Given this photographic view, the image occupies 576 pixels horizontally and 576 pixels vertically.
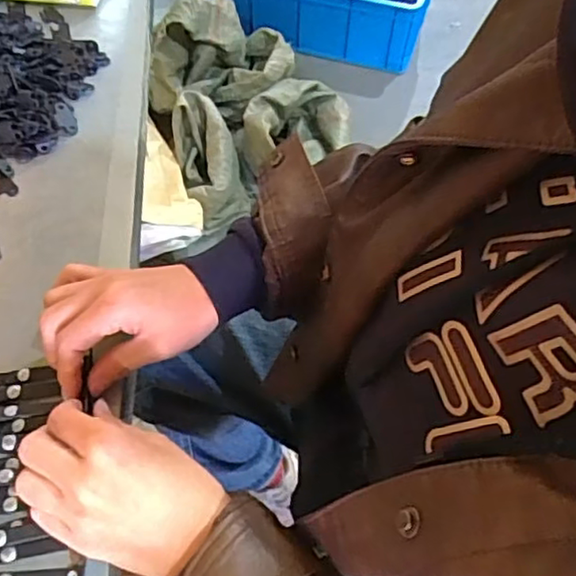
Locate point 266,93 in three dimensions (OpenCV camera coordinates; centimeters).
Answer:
(-5.3, -43.5, 136.9)

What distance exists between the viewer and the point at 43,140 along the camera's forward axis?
484 millimetres

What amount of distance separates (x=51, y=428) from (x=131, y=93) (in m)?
0.31

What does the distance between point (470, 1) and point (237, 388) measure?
5.231 feet

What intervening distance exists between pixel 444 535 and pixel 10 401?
0.27 metres

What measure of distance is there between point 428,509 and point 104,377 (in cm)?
21.1

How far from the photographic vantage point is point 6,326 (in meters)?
0.41

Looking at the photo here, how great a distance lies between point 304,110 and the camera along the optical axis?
4.750 ft

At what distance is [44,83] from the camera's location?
50.4cm

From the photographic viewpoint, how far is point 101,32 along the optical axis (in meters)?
0.56

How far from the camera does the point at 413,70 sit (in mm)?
1719

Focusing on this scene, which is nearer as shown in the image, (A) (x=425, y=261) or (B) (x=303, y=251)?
(A) (x=425, y=261)

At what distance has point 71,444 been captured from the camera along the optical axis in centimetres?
31.9

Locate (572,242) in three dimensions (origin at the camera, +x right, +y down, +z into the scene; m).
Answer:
(0.090, -0.016, 0.214)

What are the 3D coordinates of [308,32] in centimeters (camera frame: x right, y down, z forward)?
(4.7, -66.7, 159.7)

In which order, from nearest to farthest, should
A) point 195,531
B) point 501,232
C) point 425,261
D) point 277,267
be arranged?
point 501,232 < point 425,261 < point 195,531 < point 277,267

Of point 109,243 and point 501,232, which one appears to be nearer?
point 501,232

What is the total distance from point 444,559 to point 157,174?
3.991 ft

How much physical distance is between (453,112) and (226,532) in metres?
0.21

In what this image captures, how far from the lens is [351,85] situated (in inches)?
66.01

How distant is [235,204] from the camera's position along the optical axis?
1398mm

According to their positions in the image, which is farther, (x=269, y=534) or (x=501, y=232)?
(x=269, y=534)

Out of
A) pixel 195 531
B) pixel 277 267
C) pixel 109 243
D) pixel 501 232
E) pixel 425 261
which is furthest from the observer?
pixel 109 243
